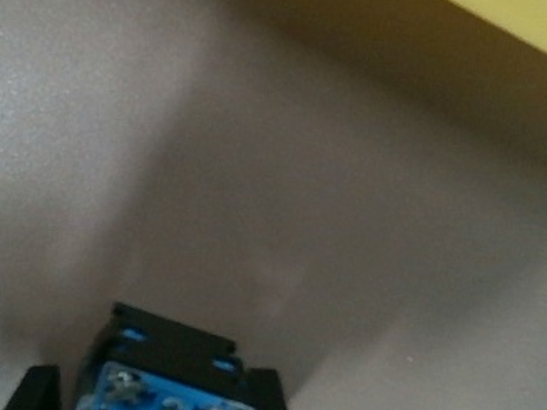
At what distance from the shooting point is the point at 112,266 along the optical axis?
0.151 meters

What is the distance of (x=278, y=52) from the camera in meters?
0.143

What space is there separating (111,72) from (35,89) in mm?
17

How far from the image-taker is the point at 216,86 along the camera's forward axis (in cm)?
14.3

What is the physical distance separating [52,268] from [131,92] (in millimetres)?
46

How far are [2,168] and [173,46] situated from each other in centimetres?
4.7

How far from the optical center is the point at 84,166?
144 millimetres

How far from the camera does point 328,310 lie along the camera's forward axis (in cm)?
16.3

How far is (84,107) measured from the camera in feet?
0.459

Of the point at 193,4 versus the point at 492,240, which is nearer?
the point at 193,4

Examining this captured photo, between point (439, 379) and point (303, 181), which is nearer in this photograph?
point (303, 181)

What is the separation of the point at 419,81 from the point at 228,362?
0.078 m

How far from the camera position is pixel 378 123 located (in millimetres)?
152

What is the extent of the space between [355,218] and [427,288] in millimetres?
27

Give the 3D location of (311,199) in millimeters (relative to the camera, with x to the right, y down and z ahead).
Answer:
(9, -1, 155)

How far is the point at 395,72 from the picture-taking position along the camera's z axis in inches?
5.85

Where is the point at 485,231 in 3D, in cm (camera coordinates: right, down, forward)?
(5.1, 0.6, 16.4)

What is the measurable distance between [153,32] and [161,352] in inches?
2.77

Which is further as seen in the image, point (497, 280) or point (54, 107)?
point (497, 280)

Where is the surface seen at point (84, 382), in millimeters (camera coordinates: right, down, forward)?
(-41, 38, 139)

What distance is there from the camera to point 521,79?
0.505ft
